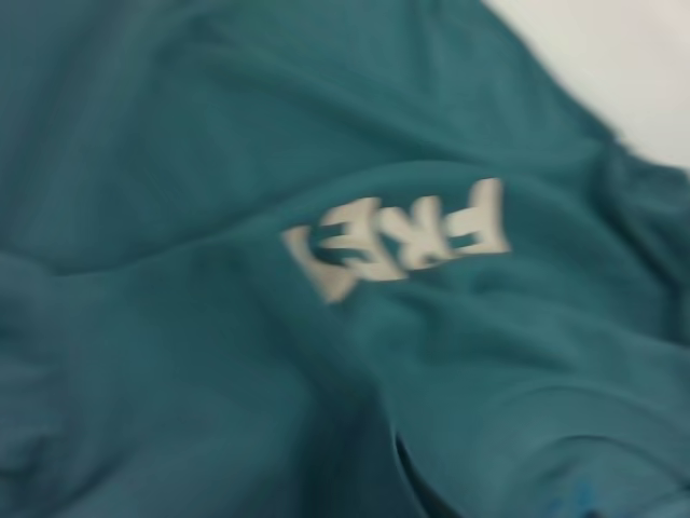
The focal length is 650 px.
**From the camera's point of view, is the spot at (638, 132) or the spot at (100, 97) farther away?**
spot at (638, 132)

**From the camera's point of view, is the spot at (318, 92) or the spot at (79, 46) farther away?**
spot at (318, 92)

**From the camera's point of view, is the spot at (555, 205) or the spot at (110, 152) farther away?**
spot at (555, 205)

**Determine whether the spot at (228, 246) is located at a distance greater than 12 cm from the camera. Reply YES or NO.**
YES

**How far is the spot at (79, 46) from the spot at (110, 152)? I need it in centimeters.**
6.5

